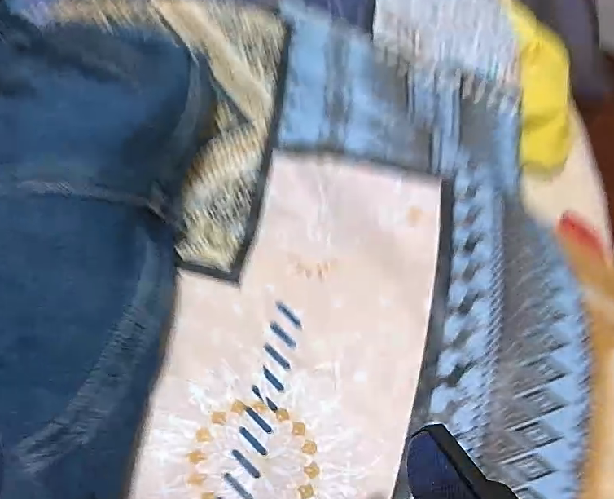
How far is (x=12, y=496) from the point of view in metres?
0.152

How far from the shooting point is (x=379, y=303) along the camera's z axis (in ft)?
0.752

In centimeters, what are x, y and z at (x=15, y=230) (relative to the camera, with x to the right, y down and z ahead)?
(-12.5, -1.0, 19.0)

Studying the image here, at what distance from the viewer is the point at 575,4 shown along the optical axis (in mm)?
1131

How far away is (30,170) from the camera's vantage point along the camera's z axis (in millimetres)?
205

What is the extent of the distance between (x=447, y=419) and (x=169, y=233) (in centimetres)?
15.1

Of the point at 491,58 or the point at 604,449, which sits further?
the point at 491,58

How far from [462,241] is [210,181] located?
0.431 feet

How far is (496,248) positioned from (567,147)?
0.211 metres

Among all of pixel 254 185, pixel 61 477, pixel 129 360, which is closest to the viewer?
pixel 61 477

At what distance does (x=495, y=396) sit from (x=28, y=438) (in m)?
0.200

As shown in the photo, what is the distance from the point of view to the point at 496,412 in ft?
0.661

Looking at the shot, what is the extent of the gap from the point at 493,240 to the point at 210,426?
16.0cm

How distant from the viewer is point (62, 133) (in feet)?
0.777

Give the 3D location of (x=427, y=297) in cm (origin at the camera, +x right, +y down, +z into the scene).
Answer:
(5.6, 2.1, 22.7)

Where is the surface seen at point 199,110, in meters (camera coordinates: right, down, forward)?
(-0.050, -0.068, 0.232)

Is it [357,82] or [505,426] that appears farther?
[357,82]

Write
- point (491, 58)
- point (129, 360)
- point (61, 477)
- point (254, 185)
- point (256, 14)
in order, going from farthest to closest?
point (491, 58)
point (256, 14)
point (254, 185)
point (129, 360)
point (61, 477)

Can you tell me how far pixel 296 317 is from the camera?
0.739 feet

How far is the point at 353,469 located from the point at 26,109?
0.840 feet

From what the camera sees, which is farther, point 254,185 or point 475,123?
point 475,123

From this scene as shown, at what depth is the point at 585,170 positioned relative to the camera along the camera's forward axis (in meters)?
0.424

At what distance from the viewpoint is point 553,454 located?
0.191 metres
